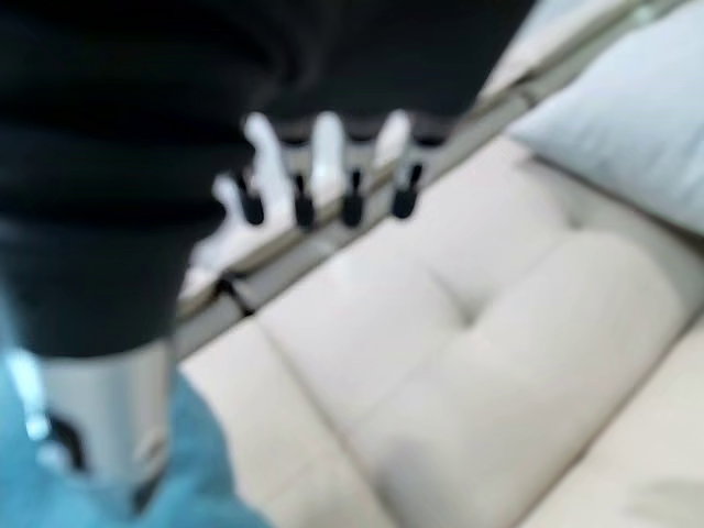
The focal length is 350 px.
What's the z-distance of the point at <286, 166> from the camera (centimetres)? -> It's 15.3cm away.
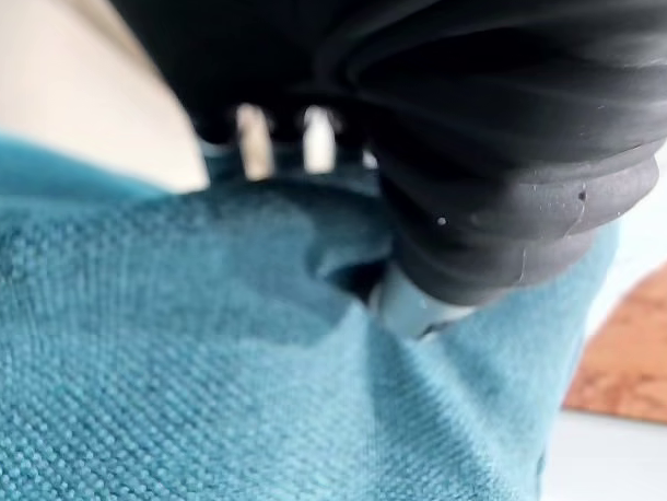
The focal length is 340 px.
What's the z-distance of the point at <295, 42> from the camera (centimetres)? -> It's 6.9cm away.
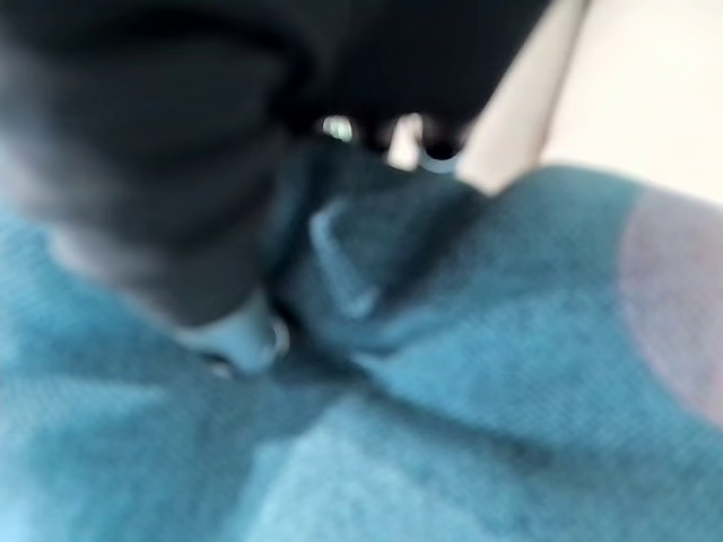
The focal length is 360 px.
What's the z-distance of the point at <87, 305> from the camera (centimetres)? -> It's 8.4cm away.
